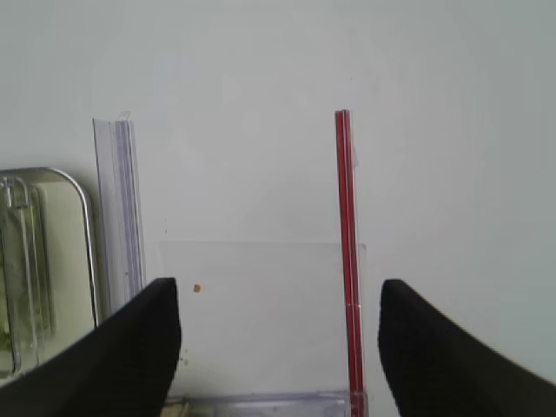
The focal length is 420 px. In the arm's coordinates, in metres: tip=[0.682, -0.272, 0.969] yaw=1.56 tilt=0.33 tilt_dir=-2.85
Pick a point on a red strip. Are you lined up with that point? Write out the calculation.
Red strip: at (342, 116)
Where the gripper would land: (304, 220)
Gap right in the image ≈ 0.027 m
Gap up in the image ≈ 0.077 m
Image right, in the arm's axes = (cos(yaw), sin(yaw)) = (cos(1.56), sin(1.56)) = (0.011, 1.000)
Image up, in the arm's axes = (-sin(yaw), cos(yaw)) = (-1.000, 0.011)
Move = gap right × image right + gap up × image up = 0.027 × (0.011, 1.000) + 0.077 × (-1.000, 0.011) = (-0.077, 0.028) m
New position = tip + move = (0.682, -0.272) + (-0.077, 0.028) = (0.605, -0.244) m
Length of the move = √((-0.077)² + 0.028²) = 0.082 m
Lined up (within 0.02 m)? 0.082 ≥ 0.02, so no
